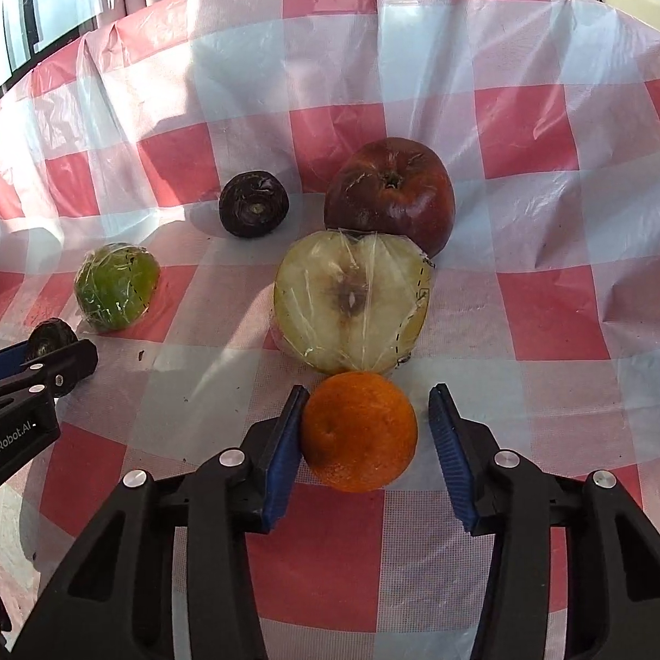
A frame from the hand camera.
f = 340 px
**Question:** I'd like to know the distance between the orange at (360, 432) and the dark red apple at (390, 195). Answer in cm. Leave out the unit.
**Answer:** 9.7

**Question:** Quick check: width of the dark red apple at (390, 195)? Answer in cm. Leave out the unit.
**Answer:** 5.7

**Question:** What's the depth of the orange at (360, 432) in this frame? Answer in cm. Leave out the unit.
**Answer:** 8.7

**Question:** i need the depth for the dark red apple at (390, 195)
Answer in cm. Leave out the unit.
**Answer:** 13.7

